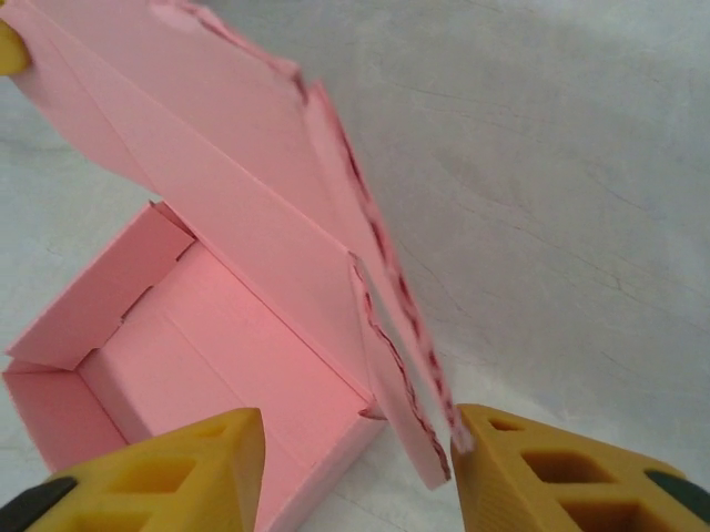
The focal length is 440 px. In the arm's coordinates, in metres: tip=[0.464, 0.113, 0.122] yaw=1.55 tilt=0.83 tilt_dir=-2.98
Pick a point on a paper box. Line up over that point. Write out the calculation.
Paper box: at (230, 299)
Spot straight below the gripper: (404, 428)
Offset right in the picture: about -0.090 m
Offset up in the picture: about 0.066 m
Picture right, in the arm's axes = (cos(yaw), sin(yaw)) = (cos(1.55), sin(1.55)) = (0.021, 1.000)
Picture up, in the arm's axes = (-sin(yaw), cos(yaw)) = (-1.000, 0.021)
Move = offset right * picture right + offset up * picture up = -0.090 * (0.021, 1.000) + 0.066 * (-1.000, 0.021) = (-0.068, -0.089) m
New position = tip + move = (0.464, 0.113) + (-0.068, -0.089) = (0.396, 0.024) m
Distance to move = sqrt((-0.068)^2 + (-0.089)^2) = 0.112 m
Lined up before moving (within 0.02 m)? 0.112 >= 0.02, so no
